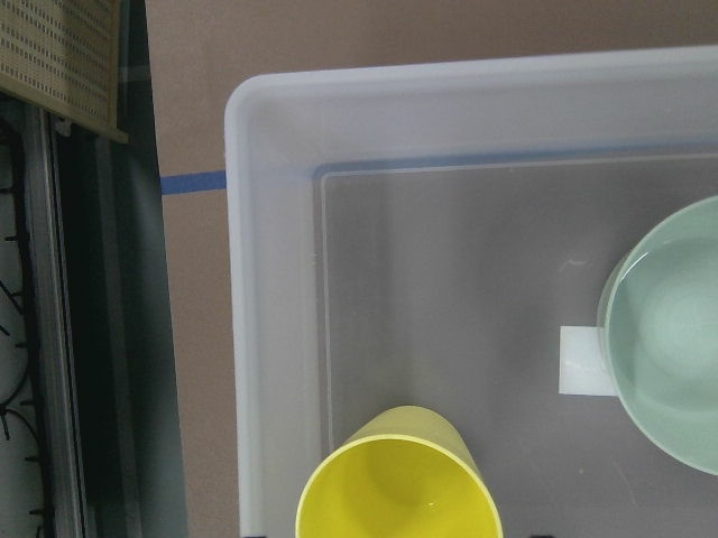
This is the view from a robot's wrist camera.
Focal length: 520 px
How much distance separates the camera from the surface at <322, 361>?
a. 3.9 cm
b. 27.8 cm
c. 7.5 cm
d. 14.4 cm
b.
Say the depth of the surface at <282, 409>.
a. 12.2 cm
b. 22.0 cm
b.
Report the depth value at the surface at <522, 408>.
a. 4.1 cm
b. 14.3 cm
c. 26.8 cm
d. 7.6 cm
c.
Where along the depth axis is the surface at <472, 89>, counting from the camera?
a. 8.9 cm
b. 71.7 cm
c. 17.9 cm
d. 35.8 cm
c.
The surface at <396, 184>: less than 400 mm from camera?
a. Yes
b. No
a.
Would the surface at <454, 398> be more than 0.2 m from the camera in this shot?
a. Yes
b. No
a.
